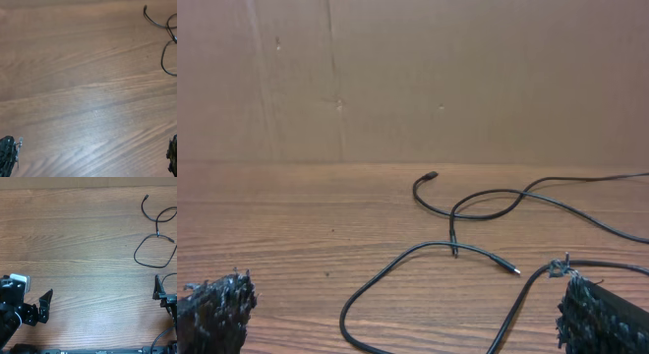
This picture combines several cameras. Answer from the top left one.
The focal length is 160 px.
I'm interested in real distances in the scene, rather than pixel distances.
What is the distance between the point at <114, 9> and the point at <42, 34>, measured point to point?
0.315 m

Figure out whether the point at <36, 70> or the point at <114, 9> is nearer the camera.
the point at <36, 70>

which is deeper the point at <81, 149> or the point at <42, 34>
the point at <42, 34>

